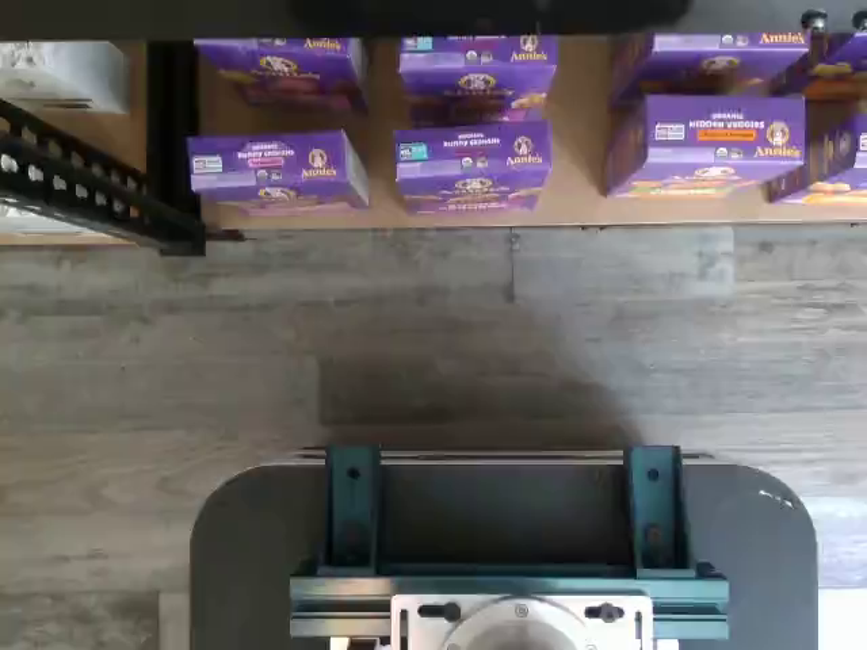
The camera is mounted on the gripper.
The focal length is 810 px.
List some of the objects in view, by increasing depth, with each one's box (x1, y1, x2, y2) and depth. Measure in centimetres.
purple cardboard box: [607, 95, 805, 198]; 72.5 cm
purple cardboard box: [396, 121, 551, 213]; 72.5 cm
purple cardboard box: [187, 131, 368, 215]; 72.8 cm
purple cardboard box: [400, 35, 557, 126]; 75.5 cm
purple cardboard box: [768, 114, 867, 206]; 76.5 cm
purple cardboard box: [772, 32, 867, 100]; 77.3 cm
purple cardboard box: [611, 31, 809, 103]; 77.7 cm
purple cardboard box: [195, 38, 366, 111]; 79.2 cm
white box: [0, 42, 129, 114]; 81.8 cm

